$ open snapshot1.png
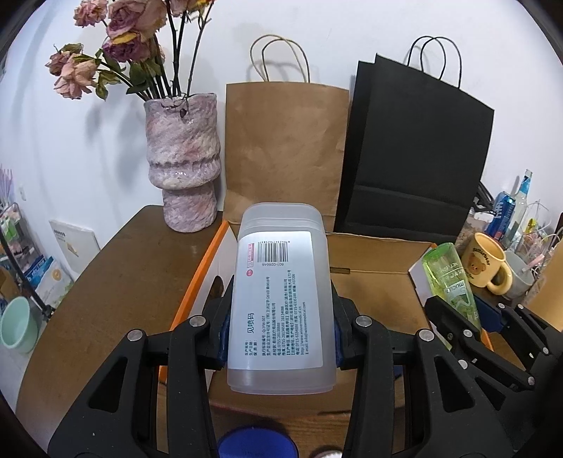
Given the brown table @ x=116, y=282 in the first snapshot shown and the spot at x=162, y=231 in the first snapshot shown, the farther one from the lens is the spot at x=162, y=231 in the first snapshot shown.
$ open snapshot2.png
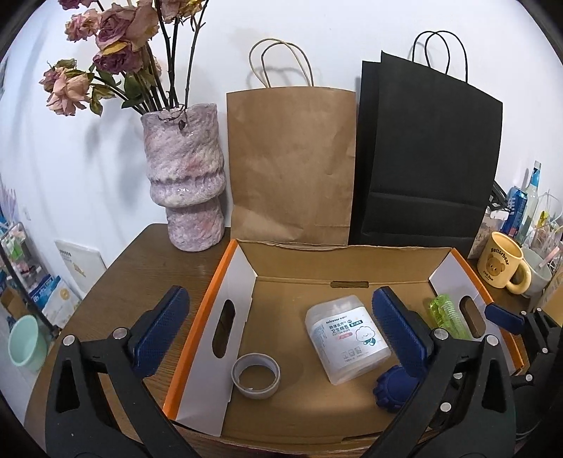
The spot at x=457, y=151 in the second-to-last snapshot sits 24 centimetres from the camera.
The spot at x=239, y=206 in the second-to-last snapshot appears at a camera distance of 39 centimetres.
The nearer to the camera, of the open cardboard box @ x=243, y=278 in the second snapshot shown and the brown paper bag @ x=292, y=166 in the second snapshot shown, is the open cardboard box.
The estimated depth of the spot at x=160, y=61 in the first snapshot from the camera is 20 centimetres.
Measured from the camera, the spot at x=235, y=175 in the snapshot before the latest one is 37 centimetres away.
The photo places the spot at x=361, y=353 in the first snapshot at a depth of 6 centimetres.
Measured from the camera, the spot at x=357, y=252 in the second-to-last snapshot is 30 centimetres away.
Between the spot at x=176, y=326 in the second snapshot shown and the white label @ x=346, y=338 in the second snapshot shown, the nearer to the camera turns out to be the spot at x=176, y=326 in the second snapshot shown.
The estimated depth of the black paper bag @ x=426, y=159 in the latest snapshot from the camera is 24 centimetres.
